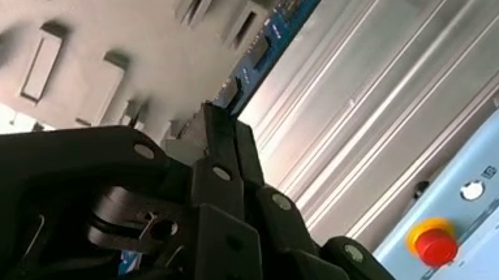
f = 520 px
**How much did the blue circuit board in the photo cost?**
The photo doesn't show what the board cost, so I can't tell.

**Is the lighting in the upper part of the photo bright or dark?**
Bright

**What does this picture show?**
A black robotic gripper reaches over a work area with a blue circuit board, a grooved metal surface and a light-blue panel carrying a red and yellow button.

**Width of the red round push-button seen at (437, 248) greater than 0.85 in? Answer yes or no.**
Yes.

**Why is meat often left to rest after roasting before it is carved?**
Resting helps the meat hold on to its juices when it is cut.

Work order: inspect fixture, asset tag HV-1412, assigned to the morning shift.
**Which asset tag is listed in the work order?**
HV-1412

